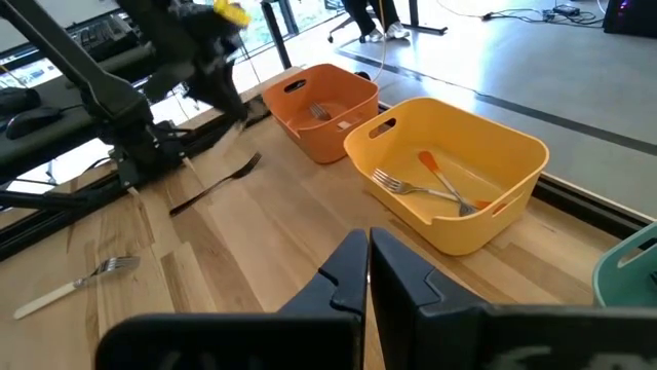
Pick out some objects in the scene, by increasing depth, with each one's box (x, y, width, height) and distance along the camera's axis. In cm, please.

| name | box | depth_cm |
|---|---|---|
| green plastic basket | [592, 223, 65, 84] | 25.4 |
| spoon with orange handle | [418, 151, 88, 65] | 39.0 |
| yellow plastic basket | [345, 98, 204, 157] | 39.8 |
| silver fork | [372, 169, 86, 33] | 44.3 |
| silver fork | [13, 256, 127, 64] | 46.6 |
| black fork | [169, 152, 93, 65] | 57.2 |
| orange plastic basket | [263, 64, 115, 99] | 59.6 |
| silver fork | [310, 102, 22, 19] | 63.2 |
| black computer mouse | [5, 107, 58, 33] | 78.9 |
| black computer mouse | [0, 87, 41, 29] | 90.8 |

